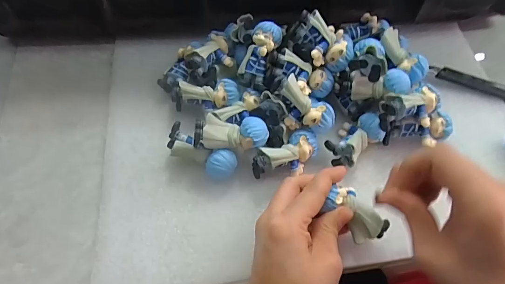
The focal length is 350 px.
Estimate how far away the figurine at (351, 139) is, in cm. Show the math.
Edges: (331, 162), (379, 118)
Real span ≈ 6.1 cm
Span in pixels = sqrt((379 - 331)^2 + (162 - 118)^2) = 65 px
Depth = focal length * real span / span in pixels = 350 * 6.1 / 65 = 32.8 cm
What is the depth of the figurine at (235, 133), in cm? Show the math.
Edges: (195, 130), (269, 136)
Real span ≈ 6.3 cm
Span in pixels = sqrt((269 - 195)^2 + (136 - 130)^2) = 74 px
Depth = focal length * real span / span in pixels = 350 * 6.3 / 74 = 29.8 cm
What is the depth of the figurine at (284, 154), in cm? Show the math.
Edges: (252, 172), (317, 142)
Real span ≈ 6.2 cm
Span in pixels = sqrt((317 - 252)^2 + (172 - 142)^2) = 72 px
Depth = focal length * real span / span in pixels = 350 * 6.2 / 72 = 30.1 cm
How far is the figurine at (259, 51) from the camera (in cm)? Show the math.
Edges: (271, 21), (248, 86)
Real span ≈ 6.4 cm
Span in pixels = sqrt((271 - 248)^2 + (86 - 21)^2) = 69 px
Depth = focal length * real span / span in pixels = 350 * 6.4 / 69 = 32.5 cm
